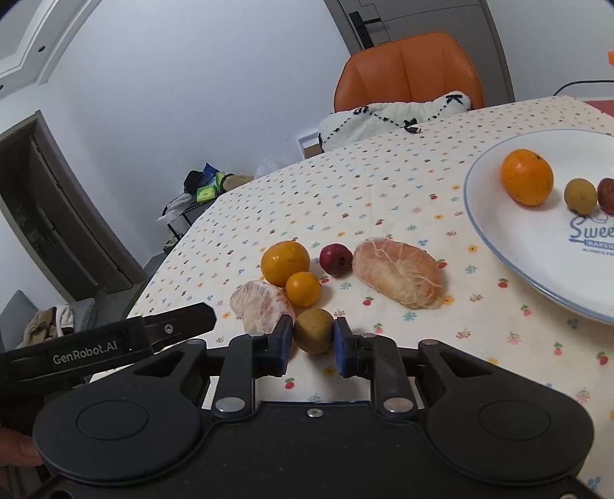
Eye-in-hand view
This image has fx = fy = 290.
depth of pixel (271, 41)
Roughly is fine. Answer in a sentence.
The depth of pixel (271, 41) is 1.3m.
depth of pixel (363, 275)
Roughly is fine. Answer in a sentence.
The depth of pixel (363, 275) is 0.2m.
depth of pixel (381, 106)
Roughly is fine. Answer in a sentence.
The depth of pixel (381, 106) is 0.7m.
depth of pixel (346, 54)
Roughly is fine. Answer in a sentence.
The depth of pixel (346, 54) is 1.3m.
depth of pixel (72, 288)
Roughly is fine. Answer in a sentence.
The depth of pixel (72, 288) is 2.4m.
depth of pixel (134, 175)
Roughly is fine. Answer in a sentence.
The depth of pixel (134, 175) is 2.0m.
